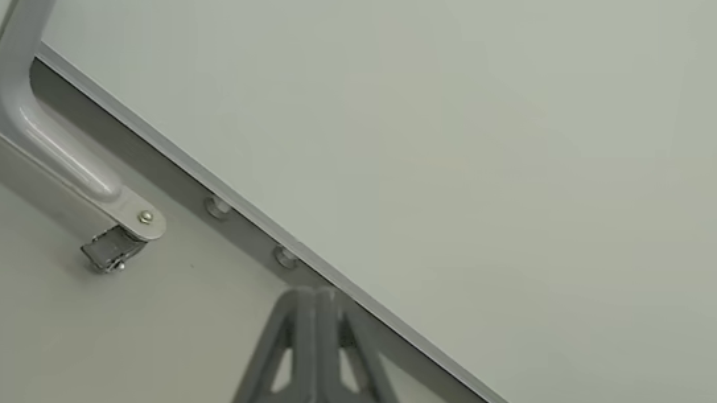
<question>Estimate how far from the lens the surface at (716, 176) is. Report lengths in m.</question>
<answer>0.673 m</answer>
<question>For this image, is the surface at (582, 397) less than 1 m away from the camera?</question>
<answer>Yes</answer>
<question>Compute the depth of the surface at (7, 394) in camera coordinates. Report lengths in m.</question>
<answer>0.504 m</answer>
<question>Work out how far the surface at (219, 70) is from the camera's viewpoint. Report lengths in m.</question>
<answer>0.674 m</answer>
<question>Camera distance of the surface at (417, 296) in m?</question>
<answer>0.799 m</answer>
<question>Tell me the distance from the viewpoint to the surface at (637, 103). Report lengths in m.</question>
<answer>0.643 m</answer>
